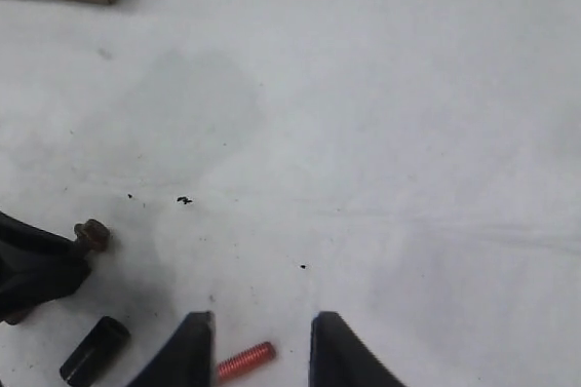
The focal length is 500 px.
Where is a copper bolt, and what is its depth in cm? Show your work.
Location: (258, 355)
Edge pixels: (218, 376), (274, 347)
Span in pixels = sqrt((274 - 218)^2 + (376 - 347)^2) = 63 px
Real span: about 3.0 cm
Distance = focal length * real span / span in pixels = 500 * 3.0 / 63 = 23.8 cm
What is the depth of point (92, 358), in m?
0.251
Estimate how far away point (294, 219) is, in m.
0.259
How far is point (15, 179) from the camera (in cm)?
31.6
